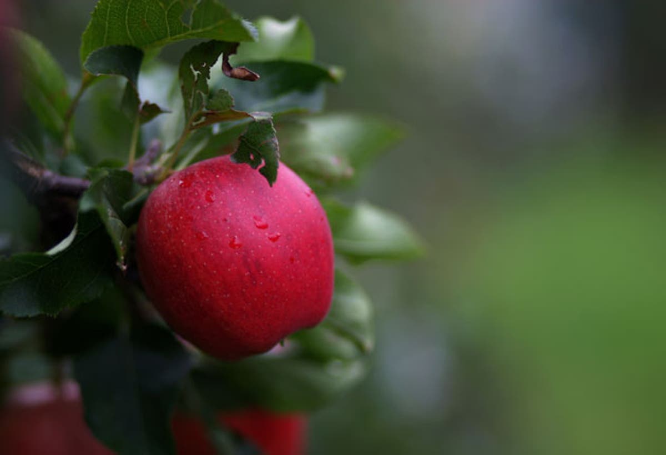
**Question:** Which is further off, the green leaf at pixel (277, 381) or the red apple at pixel (234, 256)?
**Answer:** green leaf

**Question:** Depth to the point at (149, 225), please. In mm, please. Leave out the unit.
**Answer:** 390

**Question:** Work out how far the leaf with holes at pixel (260, 146) is from the camera's viewpoint. In mm, please. Leave out the unit.
**Answer:** 377

**Question:** Distance, the leaf with holes at pixel (260, 146) to the green leaf at pixel (277, 381) in mm? Leave out the unit.
**Answer:** 210

**Question:** distance from camera to the point at (313, 236) in mm? Leave out the unit.
**Answer:** 399

**Question:** Tell me the distance from the camera to the point at (144, 235). In mm, please. Leave out the unit.
**Answer:** 393

**Question:** Please estimate how far the red apple at pixel (234, 256) lies from the point at (93, 269). In mm, please. Leave out the unit.
**Answer:** 54

